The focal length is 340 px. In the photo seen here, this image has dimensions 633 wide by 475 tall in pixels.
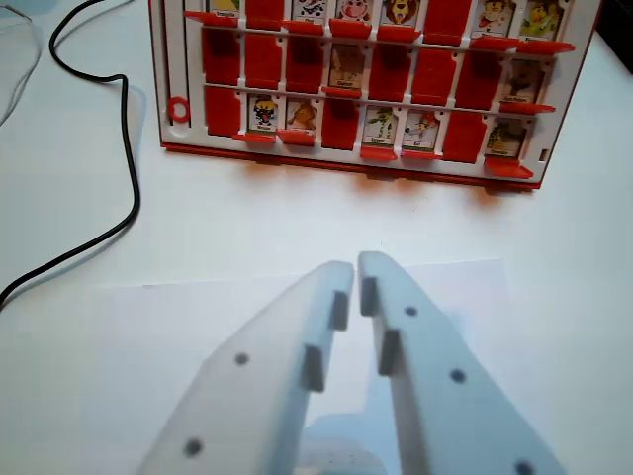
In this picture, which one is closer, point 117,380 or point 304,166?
point 117,380

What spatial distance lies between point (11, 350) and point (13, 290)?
0.145ft

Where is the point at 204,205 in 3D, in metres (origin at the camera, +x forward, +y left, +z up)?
(0.277, 0.094, 0.018)

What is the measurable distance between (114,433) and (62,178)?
0.206 m

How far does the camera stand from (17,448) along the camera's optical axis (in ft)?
0.675

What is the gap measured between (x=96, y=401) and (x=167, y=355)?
1.94 inches

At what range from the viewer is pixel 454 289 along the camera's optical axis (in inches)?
9.67

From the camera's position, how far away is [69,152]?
299 mm

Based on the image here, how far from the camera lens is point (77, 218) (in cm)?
27.4

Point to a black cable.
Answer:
(134, 188)

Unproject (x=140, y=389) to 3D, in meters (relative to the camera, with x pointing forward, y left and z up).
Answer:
(0.221, 0.115, -0.104)

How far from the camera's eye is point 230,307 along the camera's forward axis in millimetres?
243

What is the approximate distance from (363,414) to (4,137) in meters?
0.382

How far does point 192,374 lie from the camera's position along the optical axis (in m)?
0.225

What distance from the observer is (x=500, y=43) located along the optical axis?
22.5 centimetres

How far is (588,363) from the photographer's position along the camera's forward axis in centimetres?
22.3

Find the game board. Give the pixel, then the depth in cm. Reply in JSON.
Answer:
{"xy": [361, 163], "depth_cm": 27.8}

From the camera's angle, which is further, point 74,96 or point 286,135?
point 74,96

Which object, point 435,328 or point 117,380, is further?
point 117,380
